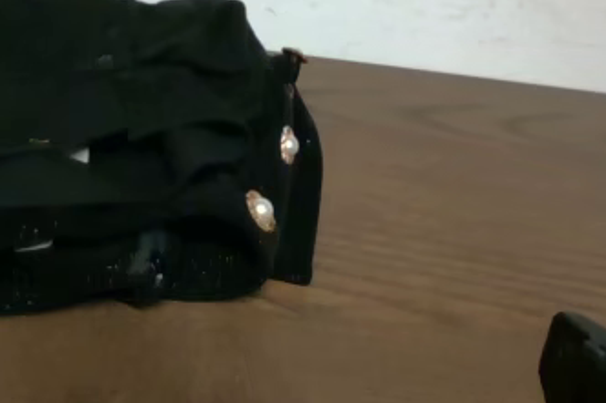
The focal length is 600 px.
claw tip to the garment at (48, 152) distance	230 millimeters
